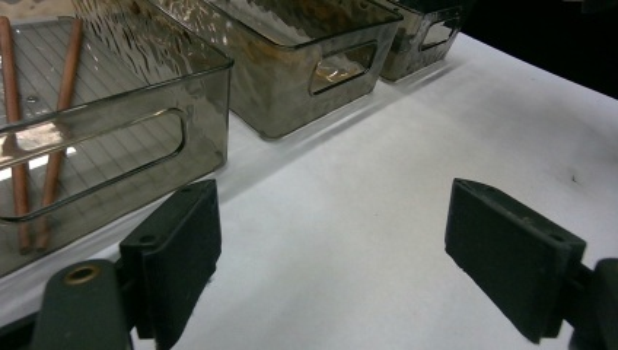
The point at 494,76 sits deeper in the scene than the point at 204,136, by 24 cm.
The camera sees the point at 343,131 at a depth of 27 cm.
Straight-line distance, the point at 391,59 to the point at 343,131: 12 cm.
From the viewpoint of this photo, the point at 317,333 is 15 cm away.
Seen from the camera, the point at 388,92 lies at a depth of 34 cm.
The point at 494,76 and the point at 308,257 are 40 cm apart.
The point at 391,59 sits 34 cm from the camera.
